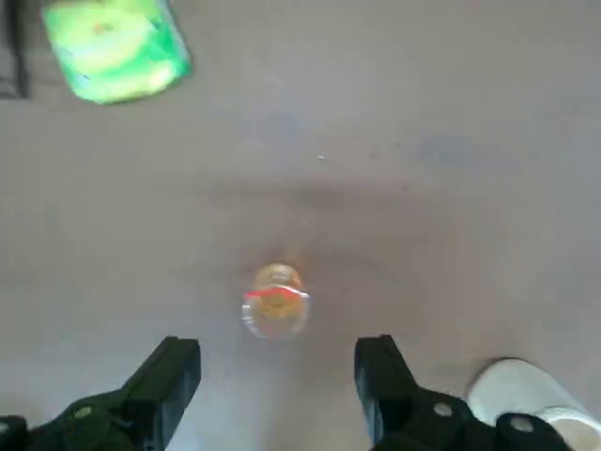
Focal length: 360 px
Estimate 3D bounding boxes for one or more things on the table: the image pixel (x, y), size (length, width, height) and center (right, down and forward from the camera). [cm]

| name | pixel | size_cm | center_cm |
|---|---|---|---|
| small clear plastic bottle | [277, 306] | [8.8, 8.2, 9.1] | [-3.2, 10.0, 50.0] |

